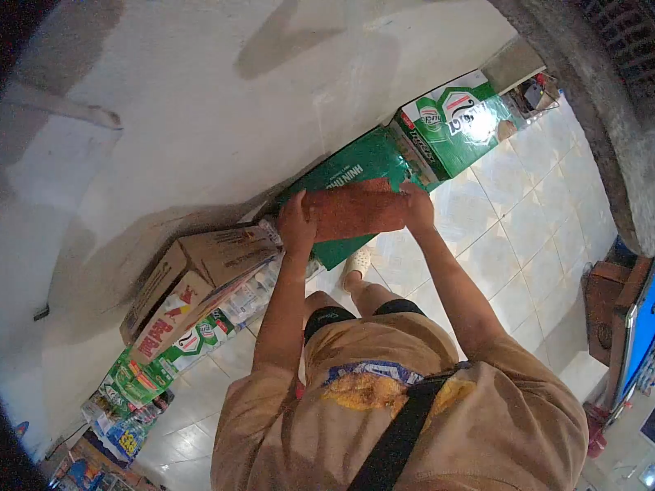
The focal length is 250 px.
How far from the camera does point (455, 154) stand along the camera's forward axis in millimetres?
592

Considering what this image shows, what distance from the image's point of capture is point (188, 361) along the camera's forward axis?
832mm

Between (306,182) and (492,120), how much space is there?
0.59 metres

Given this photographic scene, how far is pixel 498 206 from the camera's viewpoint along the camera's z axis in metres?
1.25

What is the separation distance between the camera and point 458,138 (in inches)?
22.96

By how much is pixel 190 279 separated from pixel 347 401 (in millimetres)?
263

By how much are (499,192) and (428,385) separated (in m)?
1.46

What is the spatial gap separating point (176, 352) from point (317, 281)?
0.80 m

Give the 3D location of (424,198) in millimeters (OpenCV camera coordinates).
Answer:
(208, -103, 508)

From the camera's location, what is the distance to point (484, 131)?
0.57 m

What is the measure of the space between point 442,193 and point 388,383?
4.147 feet

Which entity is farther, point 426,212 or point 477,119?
point 477,119

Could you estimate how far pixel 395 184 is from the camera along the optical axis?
25.99 inches

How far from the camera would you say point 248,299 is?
756mm

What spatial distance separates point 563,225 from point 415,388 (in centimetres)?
189.0

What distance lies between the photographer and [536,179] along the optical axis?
1.21m

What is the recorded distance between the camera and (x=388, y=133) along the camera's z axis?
0.68 metres

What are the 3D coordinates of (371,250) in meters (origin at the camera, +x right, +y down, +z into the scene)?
(0.226, 0.027, 1.269)

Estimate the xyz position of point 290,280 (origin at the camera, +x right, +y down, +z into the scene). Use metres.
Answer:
(-0.069, 0.064, 0.463)
